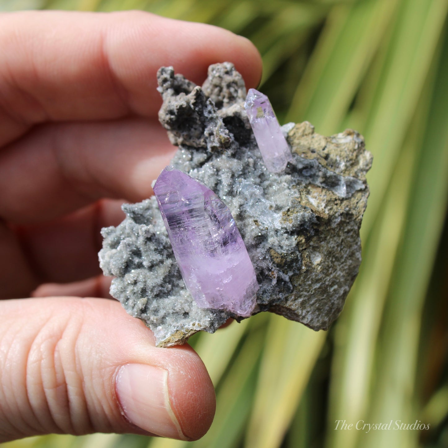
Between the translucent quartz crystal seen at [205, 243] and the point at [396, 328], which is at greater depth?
That would be the point at [396, 328].
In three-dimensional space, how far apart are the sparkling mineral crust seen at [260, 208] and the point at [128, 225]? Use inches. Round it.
Around 1 inch, point to point.
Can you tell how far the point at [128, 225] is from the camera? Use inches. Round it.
Maybe 5 inches.
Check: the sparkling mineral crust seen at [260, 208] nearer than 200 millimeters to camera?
Yes
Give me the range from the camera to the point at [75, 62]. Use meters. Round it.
It's 0.16 meters away.
